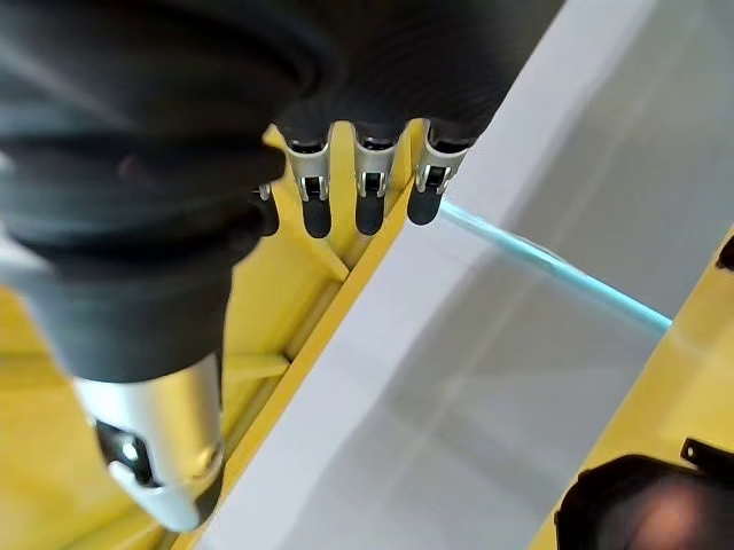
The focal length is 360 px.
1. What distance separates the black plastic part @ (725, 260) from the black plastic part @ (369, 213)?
0.362 meters
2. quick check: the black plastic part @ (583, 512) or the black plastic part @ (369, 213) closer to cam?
The black plastic part @ (369, 213)
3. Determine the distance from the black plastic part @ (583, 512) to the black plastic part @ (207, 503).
0.355 meters
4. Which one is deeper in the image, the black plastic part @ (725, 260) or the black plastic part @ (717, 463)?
The black plastic part @ (725, 260)
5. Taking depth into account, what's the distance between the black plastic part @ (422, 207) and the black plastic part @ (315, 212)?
0.050 meters
